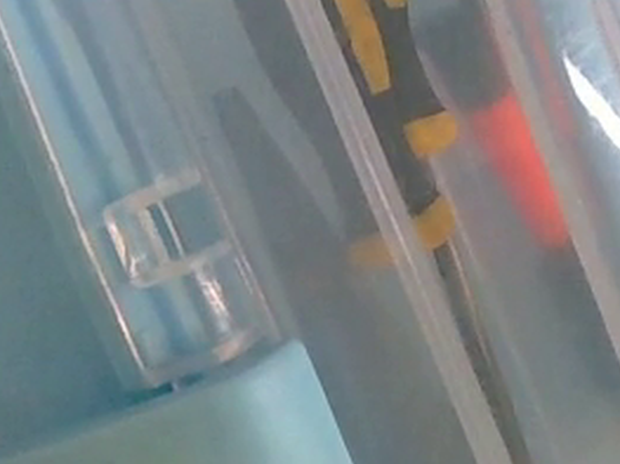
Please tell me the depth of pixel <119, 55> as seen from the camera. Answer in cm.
Somewhere near 10.5 cm.
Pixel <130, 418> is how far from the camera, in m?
It's about 0.100 m away.
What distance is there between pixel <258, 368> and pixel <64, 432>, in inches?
About 1.1 in, straight-line.
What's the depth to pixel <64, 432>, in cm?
Maybe 10.8 cm.
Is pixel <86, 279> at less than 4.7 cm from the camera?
No.
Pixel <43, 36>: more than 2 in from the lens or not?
Yes.
